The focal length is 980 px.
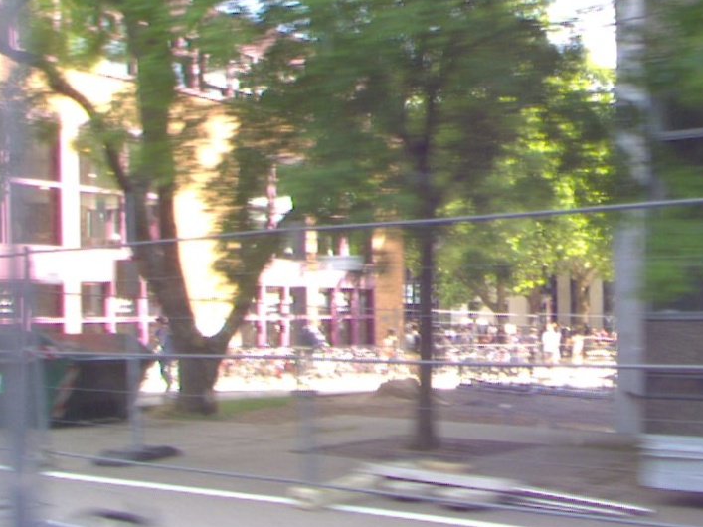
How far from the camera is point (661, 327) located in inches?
557

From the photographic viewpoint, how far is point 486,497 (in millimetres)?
6637

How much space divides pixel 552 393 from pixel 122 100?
16.8m

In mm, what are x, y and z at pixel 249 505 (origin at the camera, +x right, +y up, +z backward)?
(-730, -1715, -7287)

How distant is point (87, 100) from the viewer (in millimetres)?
9084

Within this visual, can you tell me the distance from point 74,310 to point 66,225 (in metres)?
2.55

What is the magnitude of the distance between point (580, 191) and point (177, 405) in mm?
10106

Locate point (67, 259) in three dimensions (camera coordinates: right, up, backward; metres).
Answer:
(-8.60, 0.06, -32.12)

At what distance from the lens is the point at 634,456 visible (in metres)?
9.15

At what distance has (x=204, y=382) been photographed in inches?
695

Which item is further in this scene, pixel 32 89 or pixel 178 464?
pixel 178 464

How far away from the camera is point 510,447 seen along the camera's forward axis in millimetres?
10196

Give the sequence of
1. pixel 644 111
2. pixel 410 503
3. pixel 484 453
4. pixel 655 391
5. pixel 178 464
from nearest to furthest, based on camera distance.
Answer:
1. pixel 410 503
2. pixel 644 111
3. pixel 178 464
4. pixel 484 453
5. pixel 655 391

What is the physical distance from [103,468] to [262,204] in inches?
108

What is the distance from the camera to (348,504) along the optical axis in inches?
276

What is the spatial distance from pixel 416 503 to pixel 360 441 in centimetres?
400

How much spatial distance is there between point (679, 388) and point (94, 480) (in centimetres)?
879

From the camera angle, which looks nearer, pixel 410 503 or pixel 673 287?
pixel 673 287

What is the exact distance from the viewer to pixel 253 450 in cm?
1020

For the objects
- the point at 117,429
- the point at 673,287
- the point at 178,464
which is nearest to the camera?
the point at 673,287

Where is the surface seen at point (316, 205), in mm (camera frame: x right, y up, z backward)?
(-229, 401, -7292)

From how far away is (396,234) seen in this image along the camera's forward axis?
7113mm

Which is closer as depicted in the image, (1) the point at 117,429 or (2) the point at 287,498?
(2) the point at 287,498
